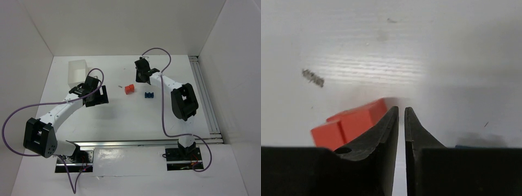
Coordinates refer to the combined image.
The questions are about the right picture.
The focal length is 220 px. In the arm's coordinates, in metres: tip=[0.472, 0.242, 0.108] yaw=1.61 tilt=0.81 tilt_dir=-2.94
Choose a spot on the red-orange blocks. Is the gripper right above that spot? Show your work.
Red-orange blocks: pixel (353, 122)
Spot straight below the gripper: (418, 96)
Error right in the image ~ -0.051 m
Error up in the image ~ -0.017 m
Image right, in the arm's axes = (cos(yaw), sin(yaw)) = (cos(1.61), sin(1.61)) = (-0.039, 0.999)
Image up, in the arm's axes = (-sin(yaw), cos(yaw)) = (-0.999, -0.039)
Move = error right * image right + error up * image up = -0.051 * (-0.039, 0.999) + (-0.017) * (-0.999, -0.039) = (0.019, -0.050) m
Target = tip + move = (0.472, 0.242) + (0.019, -0.050) = (0.491, 0.192) m
Distance to move = sqrt(0.019**2 + (-0.050)**2) = 0.053 m
Lined up (within 0.02 m)? 0.053 >= 0.02, so no
